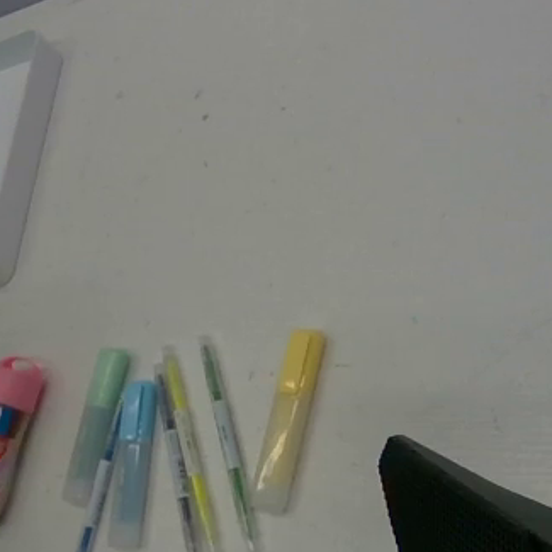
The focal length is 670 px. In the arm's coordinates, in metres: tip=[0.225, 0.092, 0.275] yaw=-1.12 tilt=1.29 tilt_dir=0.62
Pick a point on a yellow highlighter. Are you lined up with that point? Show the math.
Yellow highlighter: at (298, 381)
Where the gripper would land, going straight down: (441, 536)
Error right in the image ≈ -0.073 m
Error up in the image ≈ 0.099 m
Image right, in the arm's axes = (cos(yaw), sin(yaw)) = (cos(-1.12), sin(-1.12)) = (0.436, -0.900)
Image up, in the arm's axes = (-sin(yaw), cos(yaw)) = (0.900, 0.436)
Move = error right × image right + error up × image up = -0.073 × (0.436, -0.900) + 0.099 × (0.900, 0.436) = (0.057, 0.109) m
New position = tip + move = (0.225, 0.092) + (0.057, 0.109) = (0.282, 0.201) m
Distance to move = √(0.057² + 0.109²) = 0.123 m
Lined up (within 0.02 m)? 0.123 ≥ 0.02, so no
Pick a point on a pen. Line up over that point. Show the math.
Pen: at (225, 427)
Where the gripper would land, going straight down: (441, 536)
Error right in the image ≈ -0.129 m
Error up in the image ≈ 0.077 m
Image right, in the arm's axes = (cos(yaw), sin(yaw)) = (cos(-1.12), sin(-1.12)) = (0.436, -0.900)
Image up, in the arm's axes = (-sin(yaw), cos(yaw)) = (0.900, 0.436)
Move = error right × image right + error up × image up = -0.129 × (0.436, -0.900) + 0.077 × (0.900, 0.436) = (0.013, 0.150) m
New position = tip + move = (0.225, 0.092) + (0.013, 0.150) = (0.238, 0.242) m
Distance to move = √(0.013² + 0.150²) = 0.151 m
Lined up to begin with (within 0.02 m)? 0.151 ≥ 0.02, so no
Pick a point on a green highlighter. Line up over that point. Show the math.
Green highlighter: at (112, 364)
Where the gripper would land, going straight down: (441, 536)
Error right in the image ≈ -0.220 m
Error up in the image ≈ 0.137 m
Image right, in the arm's axes = (cos(yaw), sin(yaw)) = (cos(-1.12), sin(-1.12)) = (0.436, -0.900)
Image up, in the arm's axes = (-sin(yaw), cos(yaw)) = (0.900, 0.436)
Move = error right × image right + error up × image up = -0.220 × (0.436, -0.900) + 0.137 × (0.900, 0.436) = (0.027, 0.258) m
New position = tip + move = (0.225, 0.092) + (0.027, 0.258) = (0.252, 0.350) m
Distance to move = √(0.027² + 0.258²) = 0.259 m
Lined up to begin with (within 0.02 m)? 0.259 ≥ 0.02, so no
